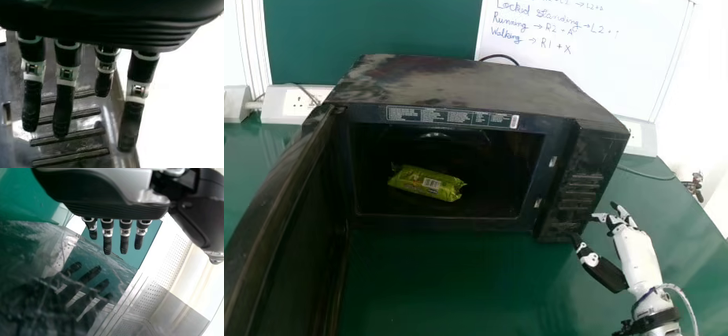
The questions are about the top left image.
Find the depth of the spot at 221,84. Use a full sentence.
The camera is separated from the spot at 221,84 by 80.8 cm.

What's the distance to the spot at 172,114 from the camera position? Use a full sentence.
Seen from the camera, the spot at 172,114 lies at a depth of 76.6 cm.

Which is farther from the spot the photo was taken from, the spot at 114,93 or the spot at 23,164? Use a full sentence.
Of the spot at 114,93 and the spot at 23,164, the one with the larger depth is the spot at 114,93.

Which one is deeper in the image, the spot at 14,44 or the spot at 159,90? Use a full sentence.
As for the spot at 159,90 and the spot at 14,44, the farther away is the spot at 159,90.

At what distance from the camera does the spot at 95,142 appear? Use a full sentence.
The spot at 95,142 is at a depth of 21.8 cm.

